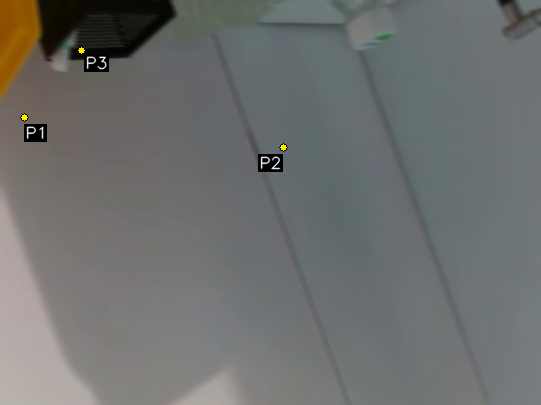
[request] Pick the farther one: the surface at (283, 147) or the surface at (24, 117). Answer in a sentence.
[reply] Ranking the surface at (283, 147) and the surface at (24, 117) by depth, the farther comes out as the surface at (283, 147).
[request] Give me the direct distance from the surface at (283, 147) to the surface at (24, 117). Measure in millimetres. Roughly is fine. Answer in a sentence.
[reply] The estimated distance from the surface at (24, 117) to the surface at (283, 147) is 362 millimeters.
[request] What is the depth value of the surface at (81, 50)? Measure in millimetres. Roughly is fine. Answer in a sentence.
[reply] Relative to the camera, the surface at (81, 50) sits at a depth of 391 millimeters.
